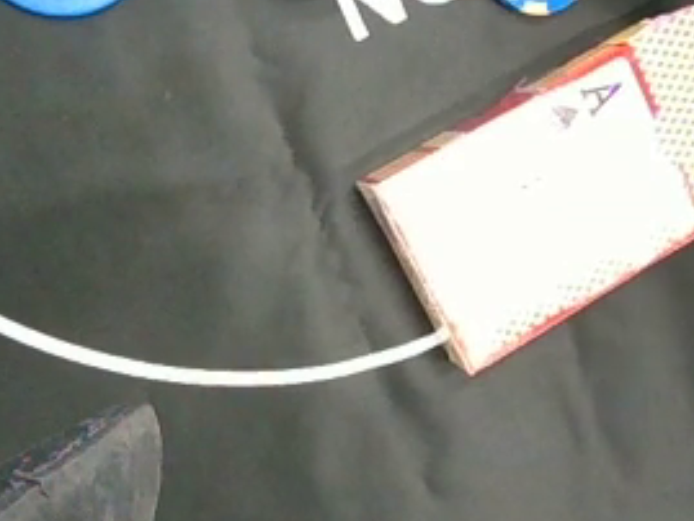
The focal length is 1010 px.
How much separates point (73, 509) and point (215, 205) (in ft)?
0.607

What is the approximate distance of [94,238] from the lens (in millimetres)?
295

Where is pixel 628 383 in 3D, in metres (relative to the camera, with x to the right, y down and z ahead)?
(0.097, 0.042, 0.339)

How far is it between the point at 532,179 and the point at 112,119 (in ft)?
0.396

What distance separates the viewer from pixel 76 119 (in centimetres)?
29.0

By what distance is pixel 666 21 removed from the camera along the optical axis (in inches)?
11.97

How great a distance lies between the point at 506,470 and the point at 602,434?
3.6cm

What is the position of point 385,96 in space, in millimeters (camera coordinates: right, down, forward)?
(12, -49, 307)

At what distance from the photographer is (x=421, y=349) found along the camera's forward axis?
0.321 m

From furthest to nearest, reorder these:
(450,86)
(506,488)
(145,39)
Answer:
(506,488)
(450,86)
(145,39)

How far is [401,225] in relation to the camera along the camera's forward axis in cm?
29.2

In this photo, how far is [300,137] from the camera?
0.995 ft

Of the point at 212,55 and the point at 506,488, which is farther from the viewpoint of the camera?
the point at 506,488

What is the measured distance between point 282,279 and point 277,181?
0.096ft

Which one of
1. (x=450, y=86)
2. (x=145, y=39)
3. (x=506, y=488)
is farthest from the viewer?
(x=506, y=488)

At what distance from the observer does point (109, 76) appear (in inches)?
11.42

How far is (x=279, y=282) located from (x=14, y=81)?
9.1 centimetres

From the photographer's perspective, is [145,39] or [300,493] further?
[300,493]

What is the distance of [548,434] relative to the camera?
1.098 ft

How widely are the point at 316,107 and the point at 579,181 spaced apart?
0.267 feet

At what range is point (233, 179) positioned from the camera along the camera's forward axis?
30.1 centimetres

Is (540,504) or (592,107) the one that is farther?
(540,504)

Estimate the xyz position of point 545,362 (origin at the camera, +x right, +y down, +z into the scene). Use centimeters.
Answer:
(6.6, 3.4, 33.1)
